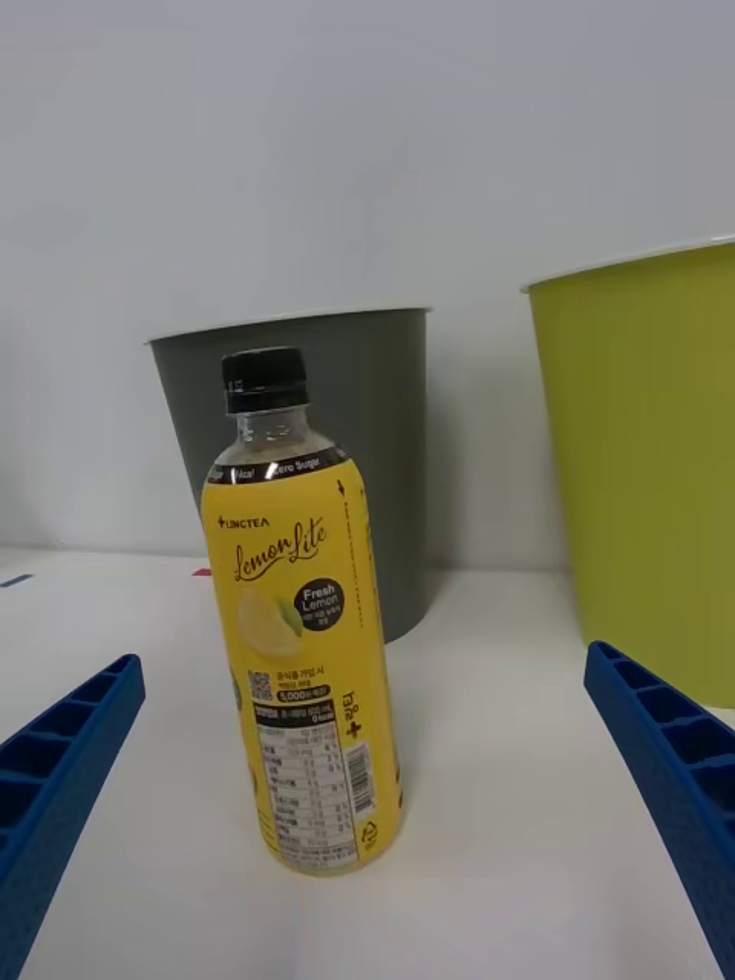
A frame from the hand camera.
Moving the light green bin at <639, 386> the greatest distance sideways to touch a side border, which border, left or right, would it touch?
[1] right [2] left
2
Would placing the bottle at <287, 529> require more free space than placing the black cap at <264, 378>?
[1] no [2] yes
2
Pulling a blind down over this picture from the top, which disappears first: the bottle at <287, 529> or the black cap at <264, 378>?
[1] the bottle [2] the black cap
2
Suppose a sheet of paper hides the photo's right half. Would most of the light green bin at <639, 386> be hidden?
[1] no [2] yes
2
